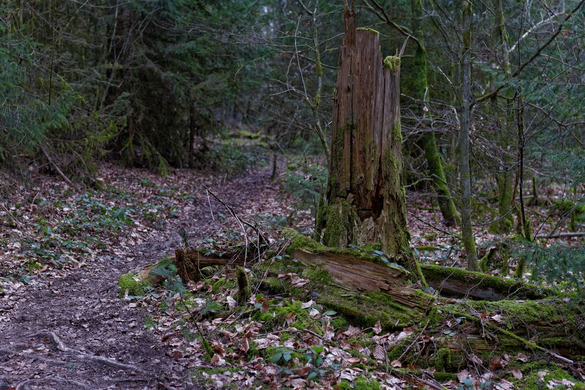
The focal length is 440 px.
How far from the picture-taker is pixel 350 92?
5477mm

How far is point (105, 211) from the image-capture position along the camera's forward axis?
9.92 metres

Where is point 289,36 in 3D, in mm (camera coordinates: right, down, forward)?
(-64, -3142, 8727)

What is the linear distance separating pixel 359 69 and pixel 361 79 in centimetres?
13

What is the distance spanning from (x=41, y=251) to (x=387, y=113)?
5.86 meters

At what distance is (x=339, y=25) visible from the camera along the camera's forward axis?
44.6 feet

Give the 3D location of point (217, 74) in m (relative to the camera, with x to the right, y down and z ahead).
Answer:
(-2.77, -4.46, 16.31)

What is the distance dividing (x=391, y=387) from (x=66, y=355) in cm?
306

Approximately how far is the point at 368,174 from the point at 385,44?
351 inches

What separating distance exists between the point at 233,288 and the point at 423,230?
6.27 meters

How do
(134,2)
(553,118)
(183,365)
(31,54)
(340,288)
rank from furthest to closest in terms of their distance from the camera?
(134,2) > (31,54) > (553,118) > (340,288) > (183,365)

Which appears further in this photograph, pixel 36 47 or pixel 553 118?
pixel 36 47

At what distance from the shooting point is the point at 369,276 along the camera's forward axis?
4.87 metres

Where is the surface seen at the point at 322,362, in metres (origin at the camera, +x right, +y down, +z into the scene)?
(0.26, 1.48, 3.89)

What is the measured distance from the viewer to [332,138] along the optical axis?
18.7ft

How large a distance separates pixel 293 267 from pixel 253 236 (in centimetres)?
254

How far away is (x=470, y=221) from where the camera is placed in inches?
268

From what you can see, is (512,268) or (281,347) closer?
(281,347)

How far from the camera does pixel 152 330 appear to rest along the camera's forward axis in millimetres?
4871

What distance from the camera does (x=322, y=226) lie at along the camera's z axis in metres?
5.83

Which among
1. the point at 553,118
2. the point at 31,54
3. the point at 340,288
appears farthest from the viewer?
the point at 31,54

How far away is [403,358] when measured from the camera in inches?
166

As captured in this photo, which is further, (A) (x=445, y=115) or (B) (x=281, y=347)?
(A) (x=445, y=115)
